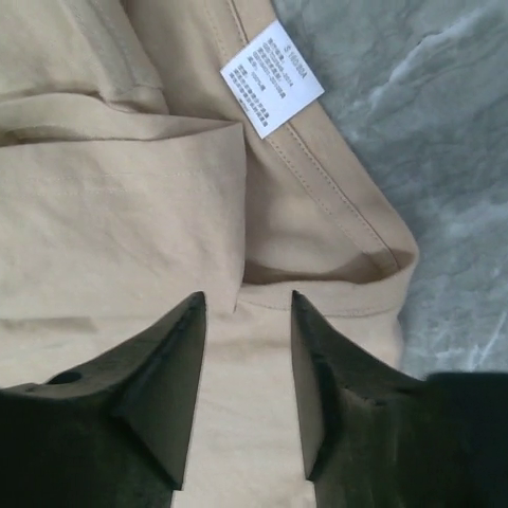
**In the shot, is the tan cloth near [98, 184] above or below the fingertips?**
above

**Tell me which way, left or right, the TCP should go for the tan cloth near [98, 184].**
left

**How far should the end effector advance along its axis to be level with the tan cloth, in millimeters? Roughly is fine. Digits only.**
58

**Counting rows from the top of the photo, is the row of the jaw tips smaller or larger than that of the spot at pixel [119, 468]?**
smaller

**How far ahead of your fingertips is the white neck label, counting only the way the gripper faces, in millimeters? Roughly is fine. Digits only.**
71

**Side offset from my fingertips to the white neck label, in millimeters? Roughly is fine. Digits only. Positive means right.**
8

